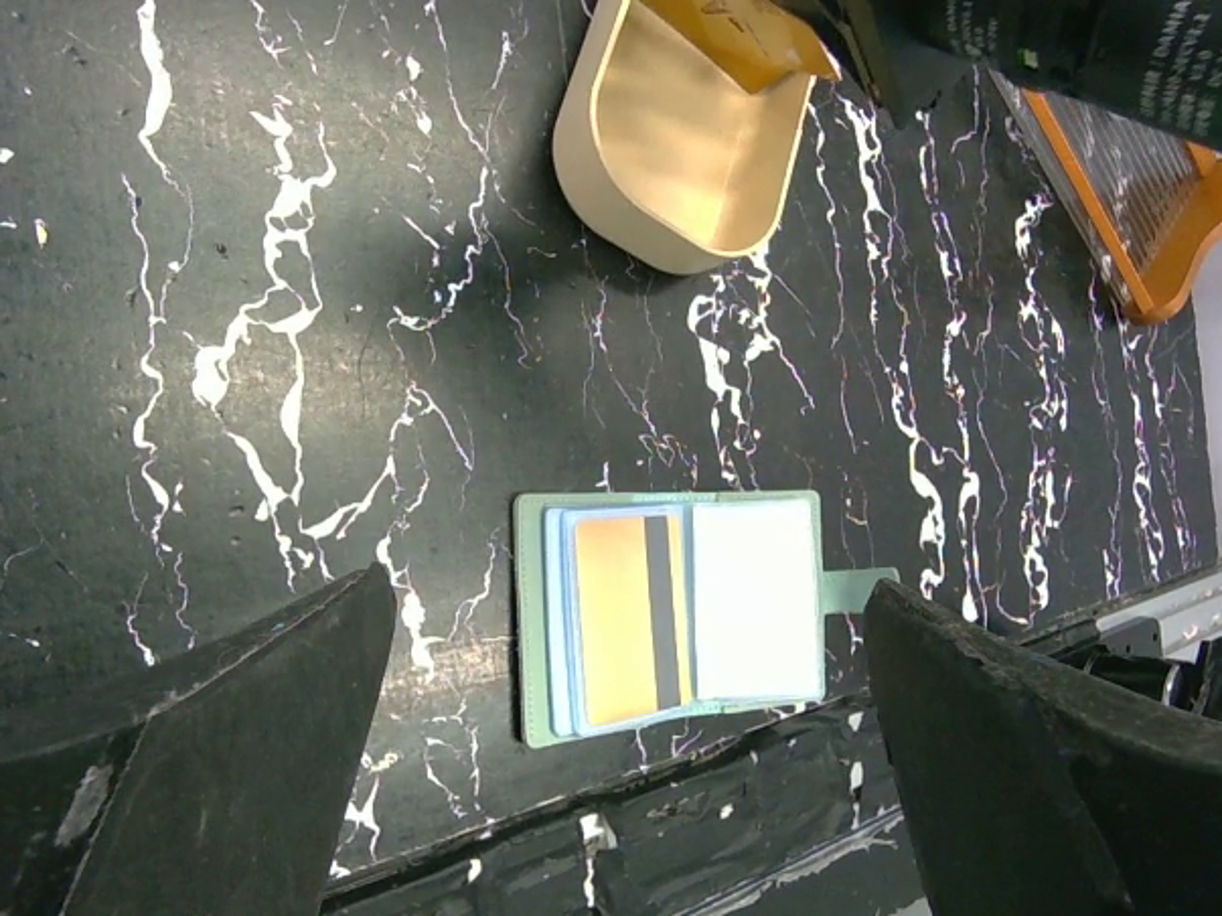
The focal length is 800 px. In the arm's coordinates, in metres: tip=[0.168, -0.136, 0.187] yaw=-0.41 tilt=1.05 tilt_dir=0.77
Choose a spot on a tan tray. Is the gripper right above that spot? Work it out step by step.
Tan tray: at (673, 161)
Where the gripper would land: (370, 564)
Error right in the image: about 0.133 m
Error up in the image: about 0.189 m
Image right, in the arm's axes = (cos(yaw), sin(yaw)) = (cos(-0.41), sin(-0.41)) = (0.917, -0.399)
Image up, in the arm's axes = (-sin(yaw), cos(yaw)) = (0.399, 0.917)
Move = error right * image right + error up * image up = 0.133 * (0.917, -0.399) + 0.189 * (0.399, 0.917) = (0.197, 0.120) m
Goal = tip + move = (0.168, -0.136) + (0.197, 0.120) = (0.365, -0.016) m
Distance to move = sqrt(0.197^2 + 0.120^2) = 0.231 m
Lined up (within 0.02 m)? 0.231 >= 0.02, so no
